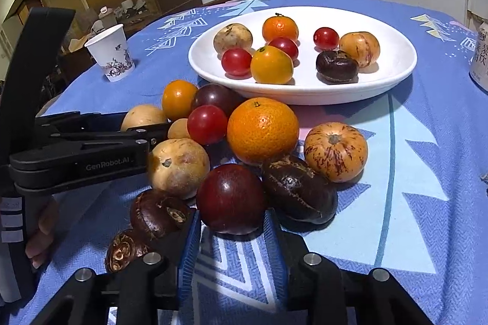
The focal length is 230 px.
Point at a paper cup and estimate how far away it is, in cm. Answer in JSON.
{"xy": [111, 57], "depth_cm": 31.6}
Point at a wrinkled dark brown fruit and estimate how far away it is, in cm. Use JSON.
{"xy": [158, 214], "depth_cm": 10.9}
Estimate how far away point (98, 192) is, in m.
0.181
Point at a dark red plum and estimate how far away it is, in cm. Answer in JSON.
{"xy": [230, 199], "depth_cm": 10.9}
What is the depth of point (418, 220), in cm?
10.6
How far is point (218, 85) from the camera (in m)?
0.178
